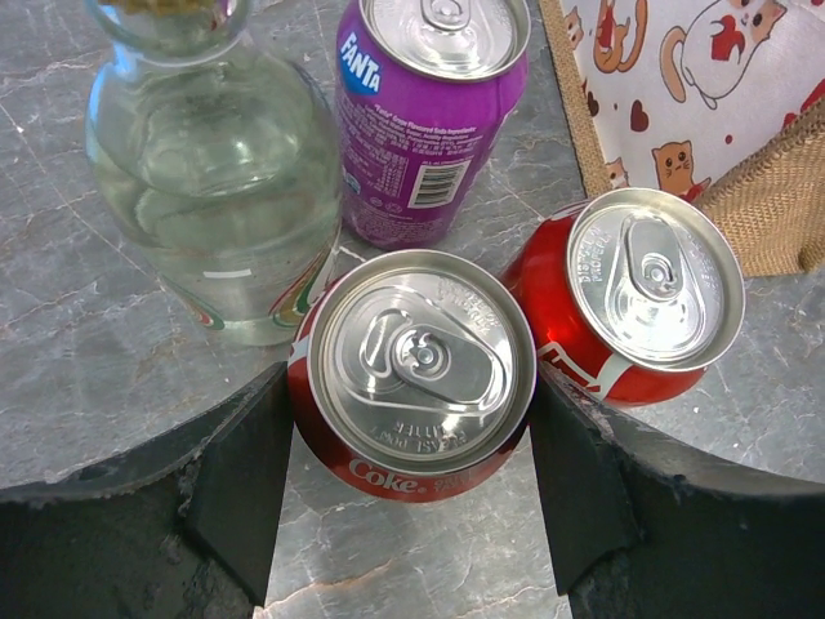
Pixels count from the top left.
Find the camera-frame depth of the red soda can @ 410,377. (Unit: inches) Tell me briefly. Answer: Maybe 4.5 in.
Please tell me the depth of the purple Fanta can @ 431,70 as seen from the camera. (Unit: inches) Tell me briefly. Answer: About 5.7 in from the camera.
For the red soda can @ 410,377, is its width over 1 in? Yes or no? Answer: yes
